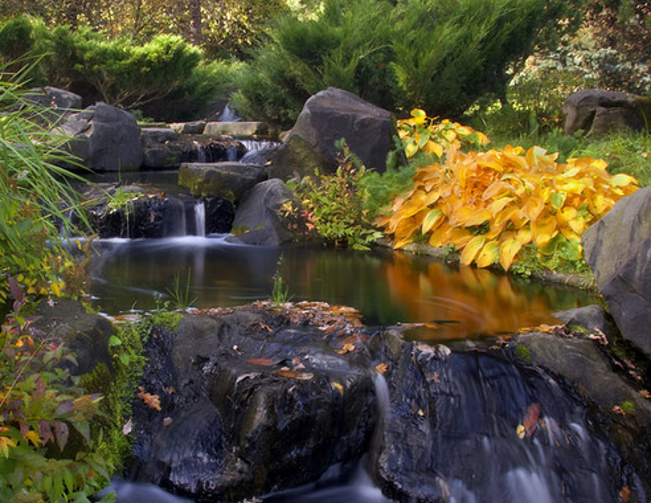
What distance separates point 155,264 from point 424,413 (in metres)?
3.58

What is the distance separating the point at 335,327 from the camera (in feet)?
14.7

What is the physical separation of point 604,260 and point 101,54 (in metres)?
11.2

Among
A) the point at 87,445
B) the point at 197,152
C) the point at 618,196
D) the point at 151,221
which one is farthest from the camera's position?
the point at 197,152

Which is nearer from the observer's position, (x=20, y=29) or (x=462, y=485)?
(x=462, y=485)

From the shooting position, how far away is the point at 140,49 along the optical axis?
13.6 metres

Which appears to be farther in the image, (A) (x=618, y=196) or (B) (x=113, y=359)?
(A) (x=618, y=196)

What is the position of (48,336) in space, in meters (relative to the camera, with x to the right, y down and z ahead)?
(-1.27, 0.39, 3.46)

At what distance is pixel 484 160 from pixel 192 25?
1537 cm

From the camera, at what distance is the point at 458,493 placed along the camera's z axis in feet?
11.4

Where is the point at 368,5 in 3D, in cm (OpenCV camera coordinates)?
(65, -368, 1158)

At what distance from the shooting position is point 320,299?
17.8 ft

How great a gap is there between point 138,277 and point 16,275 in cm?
242

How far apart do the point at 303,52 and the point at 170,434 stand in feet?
26.7

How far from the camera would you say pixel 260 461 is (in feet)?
11.5

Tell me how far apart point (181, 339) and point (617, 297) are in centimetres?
248

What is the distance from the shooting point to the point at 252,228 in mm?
8111

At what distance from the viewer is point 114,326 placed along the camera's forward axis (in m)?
4.08

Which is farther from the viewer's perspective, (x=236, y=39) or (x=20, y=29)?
(x=236, y=39)

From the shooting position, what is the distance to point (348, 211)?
7977mm

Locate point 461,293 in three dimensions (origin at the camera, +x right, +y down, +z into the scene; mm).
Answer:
(1027, 317, 5716)

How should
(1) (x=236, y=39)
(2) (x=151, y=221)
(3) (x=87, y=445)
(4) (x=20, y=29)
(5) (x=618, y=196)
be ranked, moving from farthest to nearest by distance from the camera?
1. (1) (x=236, y=39)
2. (4) (x=20, y=29)
3. (2) (x=151, y=221)
4. (5) (x=618, y=196)
5. (3) (x=87, y=445)

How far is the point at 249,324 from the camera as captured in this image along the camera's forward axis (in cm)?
437
